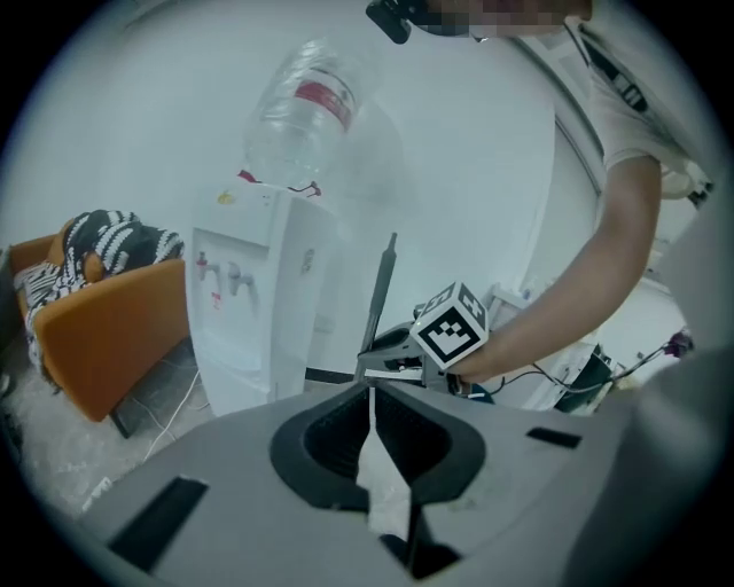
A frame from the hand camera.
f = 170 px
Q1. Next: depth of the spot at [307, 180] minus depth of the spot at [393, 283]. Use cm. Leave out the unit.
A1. -41.3

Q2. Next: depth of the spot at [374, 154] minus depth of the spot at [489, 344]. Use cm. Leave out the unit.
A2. 41.7

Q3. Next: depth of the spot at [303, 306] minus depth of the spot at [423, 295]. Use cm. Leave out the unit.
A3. -35.0

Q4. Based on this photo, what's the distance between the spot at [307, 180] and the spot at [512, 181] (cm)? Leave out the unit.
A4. 105.6

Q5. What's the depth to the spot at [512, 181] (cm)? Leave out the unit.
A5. 71.5

